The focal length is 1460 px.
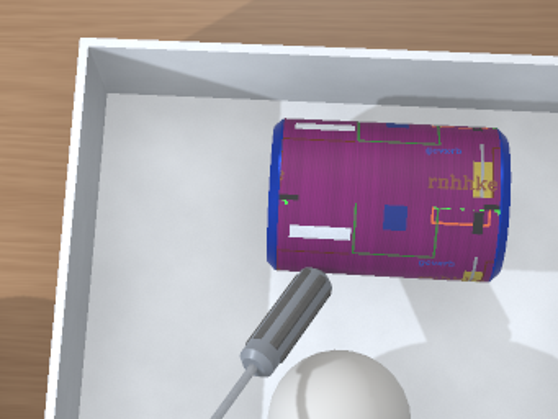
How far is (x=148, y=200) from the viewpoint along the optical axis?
0.75 metres

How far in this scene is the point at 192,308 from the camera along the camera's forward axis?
0.74 metres

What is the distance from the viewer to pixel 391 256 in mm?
687

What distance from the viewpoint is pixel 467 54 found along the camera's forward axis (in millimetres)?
693

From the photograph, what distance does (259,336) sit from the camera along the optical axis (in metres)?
0.66

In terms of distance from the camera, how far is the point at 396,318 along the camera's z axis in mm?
737

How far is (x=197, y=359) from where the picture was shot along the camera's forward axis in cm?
73.3

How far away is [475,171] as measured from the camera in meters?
0.68
